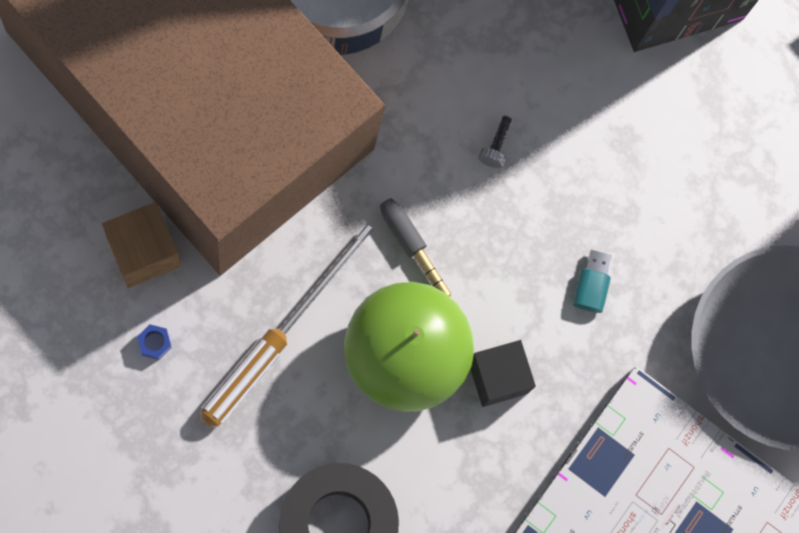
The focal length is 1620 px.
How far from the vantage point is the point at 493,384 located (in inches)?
33.23

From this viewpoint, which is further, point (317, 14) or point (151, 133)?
point (317, 14)

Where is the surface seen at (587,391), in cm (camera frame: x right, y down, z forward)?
(10.1, 6.8, 87.4)

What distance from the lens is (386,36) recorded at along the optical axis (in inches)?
35.65

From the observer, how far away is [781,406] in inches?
34.58

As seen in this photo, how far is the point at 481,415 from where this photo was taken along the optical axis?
866mm

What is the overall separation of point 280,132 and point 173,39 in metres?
0.072

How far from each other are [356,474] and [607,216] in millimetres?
203

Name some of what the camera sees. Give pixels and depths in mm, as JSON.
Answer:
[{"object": "nut", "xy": [150, 331], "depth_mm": 853}, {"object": "plug", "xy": [593, 282], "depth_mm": 878}]

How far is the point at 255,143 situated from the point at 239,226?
4.3cm

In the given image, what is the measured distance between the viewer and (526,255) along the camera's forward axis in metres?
0.889

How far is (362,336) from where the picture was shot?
817 mm

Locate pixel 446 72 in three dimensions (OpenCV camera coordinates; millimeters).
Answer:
(26, -108, 909)

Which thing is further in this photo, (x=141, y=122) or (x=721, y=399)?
(x=721, y=399)

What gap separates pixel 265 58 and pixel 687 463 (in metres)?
0.305

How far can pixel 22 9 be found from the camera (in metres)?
0.815

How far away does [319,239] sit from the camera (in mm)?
880
